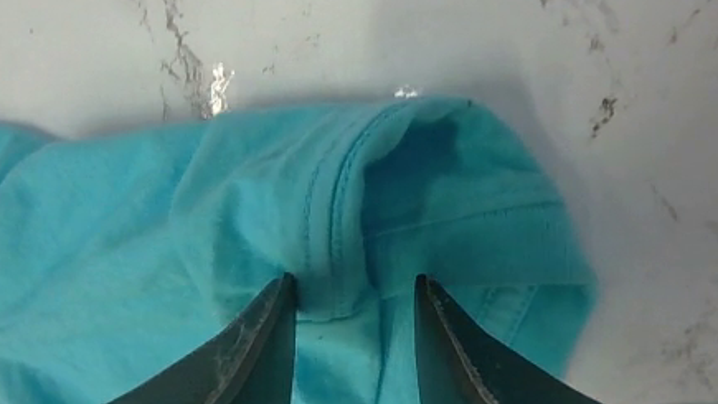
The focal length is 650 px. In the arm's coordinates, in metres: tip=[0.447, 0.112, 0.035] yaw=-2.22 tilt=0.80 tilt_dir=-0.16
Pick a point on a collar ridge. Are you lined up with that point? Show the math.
Collar ridge: pixel (334, 258)
Spot straight below the gripper: (360, 293)
Gap right in the image: about -0.005 m
Gap up in the image: about 0.009 m
Image right, in the arm's axes = (cos(yaw), sin(yaw)) = (cos(-2.22), sin(-2.22)) = (-0.605, -0.797)
Image up, in the arm's axes = (-sin(yaw), cos(yaw)) = (0.797, -0.605)
Move = gap right * image right + gap up * image up = -0.005 * (-0.605, -0.797) + 0.009 * (0.797, -0.605) = (0.010, -0.001) m
New position = tip + move = (0.447, 0.112) + (0.010, -0.001) = (0.457, 0.111) m
Distance to move = sqrt(0.010^2 + (-0.001)^2) = 0.010 m
Lined up (within 0.02 m)? 0.010 < 0.02, so yes
